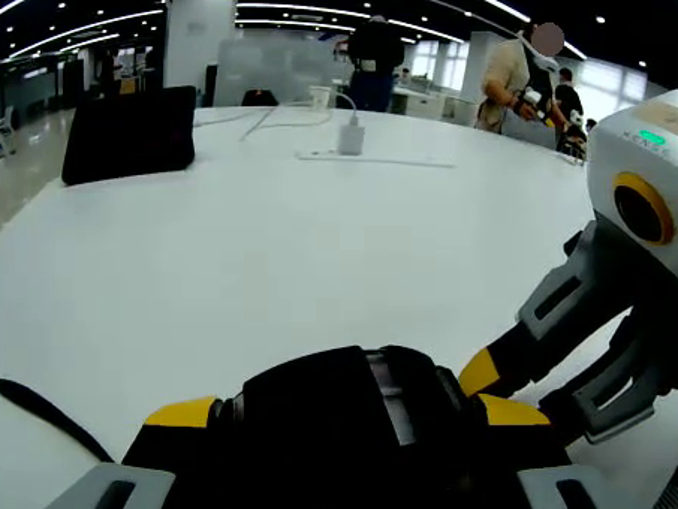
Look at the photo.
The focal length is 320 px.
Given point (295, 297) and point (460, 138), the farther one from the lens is point (460, 138).
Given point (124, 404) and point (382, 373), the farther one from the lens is point (124, 404).
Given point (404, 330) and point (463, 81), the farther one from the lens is point (463, 81).
